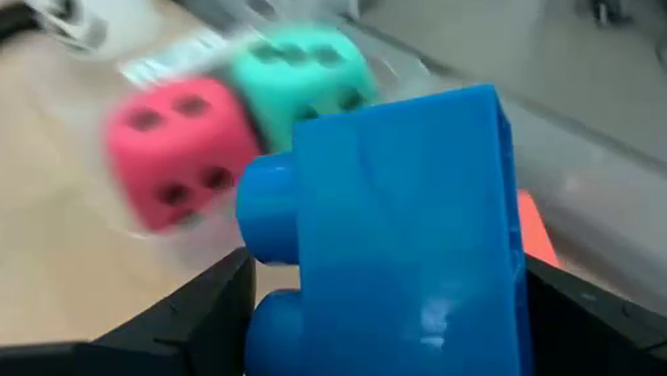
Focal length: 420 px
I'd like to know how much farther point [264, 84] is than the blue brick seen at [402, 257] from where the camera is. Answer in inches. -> Approx. 7.3 in.
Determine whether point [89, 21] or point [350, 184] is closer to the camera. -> Point [350, 184].
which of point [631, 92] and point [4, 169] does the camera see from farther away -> Point [631, 92].
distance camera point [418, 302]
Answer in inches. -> Approx. 3.1 in.
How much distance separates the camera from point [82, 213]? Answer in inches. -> Approx. 12.8 in.
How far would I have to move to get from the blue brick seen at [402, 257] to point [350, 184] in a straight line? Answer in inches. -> Approx. 0.7 in.
